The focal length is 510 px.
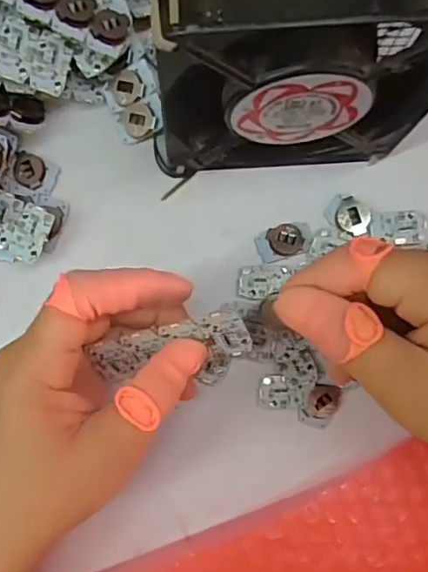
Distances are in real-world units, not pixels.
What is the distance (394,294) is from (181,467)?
0.492ft

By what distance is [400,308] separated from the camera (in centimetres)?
19.7

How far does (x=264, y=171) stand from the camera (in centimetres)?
30.2

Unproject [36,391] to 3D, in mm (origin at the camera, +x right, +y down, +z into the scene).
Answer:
(-67, 40, 186)

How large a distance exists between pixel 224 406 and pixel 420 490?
104 millimetres

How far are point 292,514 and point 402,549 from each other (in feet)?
0.19

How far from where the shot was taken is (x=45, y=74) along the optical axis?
10.93 inches

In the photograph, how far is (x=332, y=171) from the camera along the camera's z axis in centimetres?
30.0

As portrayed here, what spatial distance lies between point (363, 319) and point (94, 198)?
0.550 ft

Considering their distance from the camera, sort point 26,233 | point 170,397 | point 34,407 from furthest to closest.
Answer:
point 26,233, point 170,397, point 34,407

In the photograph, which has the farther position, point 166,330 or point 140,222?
point 140,222

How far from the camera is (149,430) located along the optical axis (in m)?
0.20

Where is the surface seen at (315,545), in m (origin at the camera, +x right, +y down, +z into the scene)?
(0.046, 0.118, 0.221)

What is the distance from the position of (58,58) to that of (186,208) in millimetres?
100

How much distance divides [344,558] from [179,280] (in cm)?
14.6

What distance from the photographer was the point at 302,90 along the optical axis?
0.22 meters

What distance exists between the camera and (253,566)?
0.730ft

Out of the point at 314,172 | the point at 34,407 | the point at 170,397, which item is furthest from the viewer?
the point at 314,172

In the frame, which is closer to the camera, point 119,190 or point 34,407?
point 34,407

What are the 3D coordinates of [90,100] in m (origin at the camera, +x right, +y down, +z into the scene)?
(-0.070, -0.101, 0.298)

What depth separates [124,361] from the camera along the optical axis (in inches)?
9.04

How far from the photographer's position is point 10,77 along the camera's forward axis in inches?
10.74
